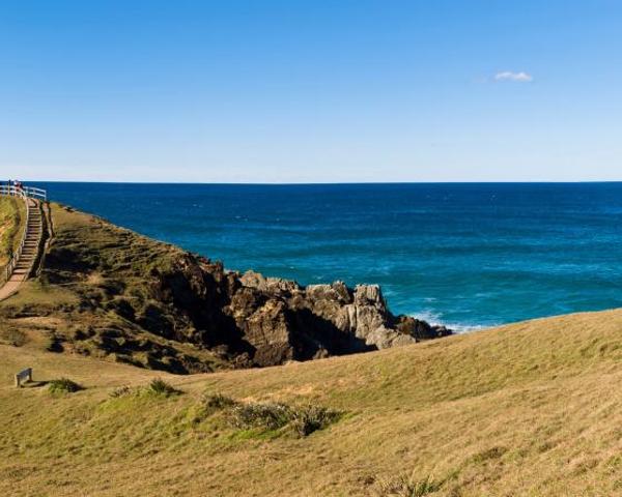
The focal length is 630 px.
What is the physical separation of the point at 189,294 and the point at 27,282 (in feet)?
40.5

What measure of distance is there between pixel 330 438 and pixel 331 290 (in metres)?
37.9

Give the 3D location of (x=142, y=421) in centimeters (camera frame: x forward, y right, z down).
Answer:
(2317, -622, 641)

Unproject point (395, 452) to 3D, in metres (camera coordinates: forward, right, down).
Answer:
(17.08, 2.30, 5.57)

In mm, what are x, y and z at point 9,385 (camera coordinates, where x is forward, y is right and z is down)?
(28141, -13504, 6159)

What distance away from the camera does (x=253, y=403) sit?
23.0 m

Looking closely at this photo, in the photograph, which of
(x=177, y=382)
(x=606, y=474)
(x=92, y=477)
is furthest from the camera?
(x=177, y=382)

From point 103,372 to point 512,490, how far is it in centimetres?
2412

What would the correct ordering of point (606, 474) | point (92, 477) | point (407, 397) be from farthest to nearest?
point (407, 397) > point (92, 477) > point (606, 474)

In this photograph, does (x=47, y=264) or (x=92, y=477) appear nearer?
(x=92, y=477)

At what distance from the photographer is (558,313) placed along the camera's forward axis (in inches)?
2633

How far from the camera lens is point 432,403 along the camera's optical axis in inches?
870

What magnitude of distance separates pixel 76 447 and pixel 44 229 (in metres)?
39.6

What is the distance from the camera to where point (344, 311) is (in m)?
52.5

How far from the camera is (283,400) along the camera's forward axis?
24125 millimetres

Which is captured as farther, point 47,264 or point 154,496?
point 47,264

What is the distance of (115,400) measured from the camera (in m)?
24.8

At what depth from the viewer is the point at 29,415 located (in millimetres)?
24891

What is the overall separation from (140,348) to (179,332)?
6471 millimetres

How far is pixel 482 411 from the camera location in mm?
18922

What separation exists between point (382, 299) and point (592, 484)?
46.3 m

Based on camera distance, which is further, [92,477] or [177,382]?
[177,382]

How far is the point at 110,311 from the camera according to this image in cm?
4450
